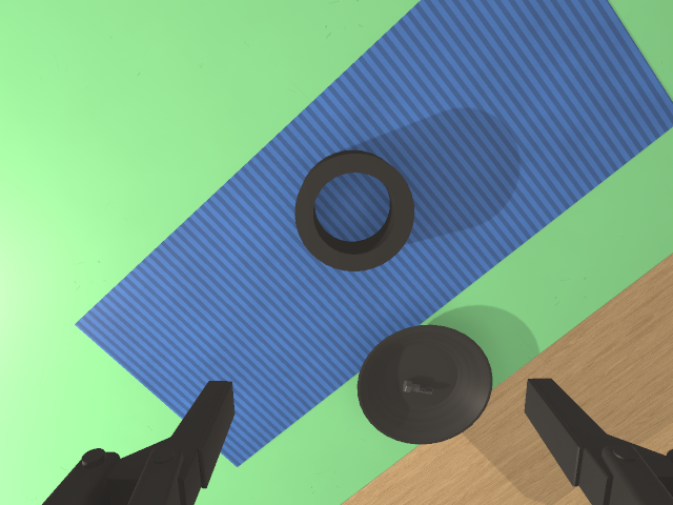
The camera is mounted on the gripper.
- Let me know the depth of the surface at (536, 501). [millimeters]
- approximately 1391 mm
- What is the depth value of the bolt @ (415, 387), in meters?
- approximately 0.513 m
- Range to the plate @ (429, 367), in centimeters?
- approximately 51.7 cm
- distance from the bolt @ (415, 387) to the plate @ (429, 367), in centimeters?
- approximately 2.7 cm
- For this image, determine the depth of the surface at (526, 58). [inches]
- approximately 17.1 in
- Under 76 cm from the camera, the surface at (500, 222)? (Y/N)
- Y
